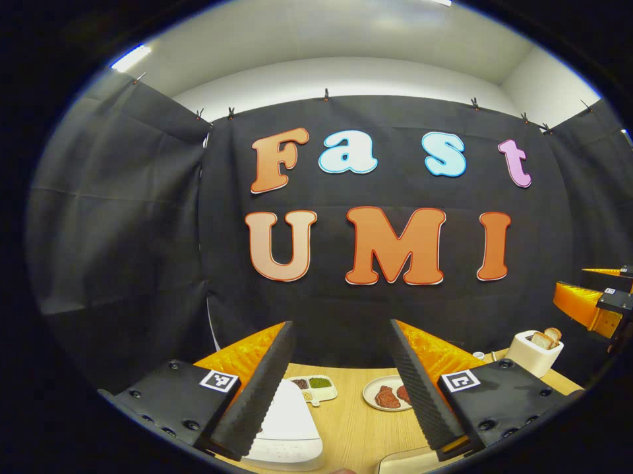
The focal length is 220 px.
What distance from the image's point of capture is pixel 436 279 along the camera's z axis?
0.61 meters

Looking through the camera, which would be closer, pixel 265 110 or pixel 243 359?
pixel 243 359

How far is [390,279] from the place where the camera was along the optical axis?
675mm

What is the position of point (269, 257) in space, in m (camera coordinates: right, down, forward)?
(-0.196, 0.093, 0.850)

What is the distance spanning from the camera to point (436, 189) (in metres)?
0.65

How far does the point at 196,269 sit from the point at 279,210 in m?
0.54

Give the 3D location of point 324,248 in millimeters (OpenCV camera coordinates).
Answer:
(30, 48, 772)

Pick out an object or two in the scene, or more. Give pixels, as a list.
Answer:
- light wooden tabletop (353, 421)

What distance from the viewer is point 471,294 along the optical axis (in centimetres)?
55.3

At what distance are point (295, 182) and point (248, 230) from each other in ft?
1.04

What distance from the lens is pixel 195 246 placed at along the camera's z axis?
92.2cm

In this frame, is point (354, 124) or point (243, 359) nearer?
point (243, 359)

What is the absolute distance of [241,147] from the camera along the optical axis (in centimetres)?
92.9

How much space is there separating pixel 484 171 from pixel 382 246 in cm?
53.4

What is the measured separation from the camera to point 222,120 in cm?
97.2

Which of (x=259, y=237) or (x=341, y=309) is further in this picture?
(x=259, y=237)

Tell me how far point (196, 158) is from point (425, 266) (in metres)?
1.19

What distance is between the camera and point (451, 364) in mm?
70
